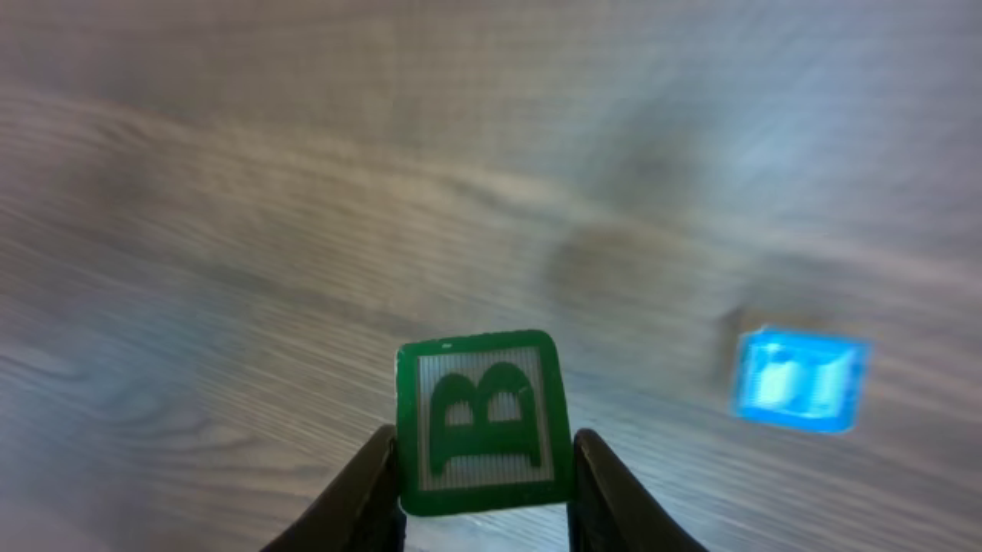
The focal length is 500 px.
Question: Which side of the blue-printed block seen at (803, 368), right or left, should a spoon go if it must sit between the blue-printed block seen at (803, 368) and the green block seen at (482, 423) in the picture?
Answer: left

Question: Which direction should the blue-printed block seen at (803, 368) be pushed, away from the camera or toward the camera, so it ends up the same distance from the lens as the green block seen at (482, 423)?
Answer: toward the camera

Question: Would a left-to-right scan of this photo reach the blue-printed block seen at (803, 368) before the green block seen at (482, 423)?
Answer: no

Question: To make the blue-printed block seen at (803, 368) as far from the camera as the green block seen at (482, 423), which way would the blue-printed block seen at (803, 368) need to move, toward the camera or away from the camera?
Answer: toward the camera

